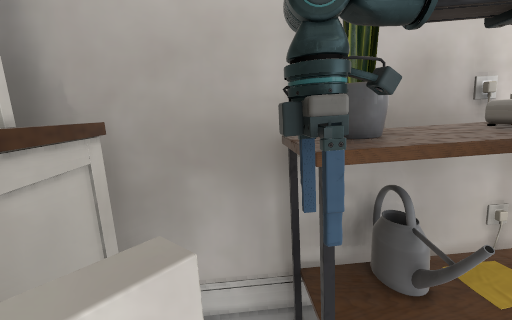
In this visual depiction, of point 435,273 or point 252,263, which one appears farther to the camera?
point 252,263

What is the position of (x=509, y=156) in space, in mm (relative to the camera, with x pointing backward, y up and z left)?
(-1031, 14, -987)

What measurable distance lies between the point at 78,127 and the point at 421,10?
57.8cm

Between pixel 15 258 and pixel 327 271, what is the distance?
0.54 meters

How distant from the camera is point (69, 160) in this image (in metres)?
0.51

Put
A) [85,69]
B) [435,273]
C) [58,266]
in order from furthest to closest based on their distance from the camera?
[85,69] → [435,273] → [58,266]

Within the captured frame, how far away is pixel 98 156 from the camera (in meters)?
0.61

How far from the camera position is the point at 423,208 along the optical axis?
1.04m

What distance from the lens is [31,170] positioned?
41.4 cm

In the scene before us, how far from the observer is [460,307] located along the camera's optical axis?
729mm

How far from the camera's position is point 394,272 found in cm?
79.8

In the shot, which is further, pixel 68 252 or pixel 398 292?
pixel 398 292

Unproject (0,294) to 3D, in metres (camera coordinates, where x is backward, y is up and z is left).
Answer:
(-0.355, -0.180, 0.343)

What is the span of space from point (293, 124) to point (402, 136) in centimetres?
50.5

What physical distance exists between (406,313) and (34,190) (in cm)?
89.8

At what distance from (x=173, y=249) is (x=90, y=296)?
2.1cm

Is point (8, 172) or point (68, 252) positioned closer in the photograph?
point (8, 172)

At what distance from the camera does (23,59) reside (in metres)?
0.85

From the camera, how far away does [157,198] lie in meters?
0.96

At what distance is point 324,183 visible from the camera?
0.26 meters

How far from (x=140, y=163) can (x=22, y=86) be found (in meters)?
0.44

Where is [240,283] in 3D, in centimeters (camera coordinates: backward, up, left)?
(-103.9, -48.5, 6.1)

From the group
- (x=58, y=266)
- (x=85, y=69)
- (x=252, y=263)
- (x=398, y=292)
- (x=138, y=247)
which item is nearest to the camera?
(x=138, y=247)
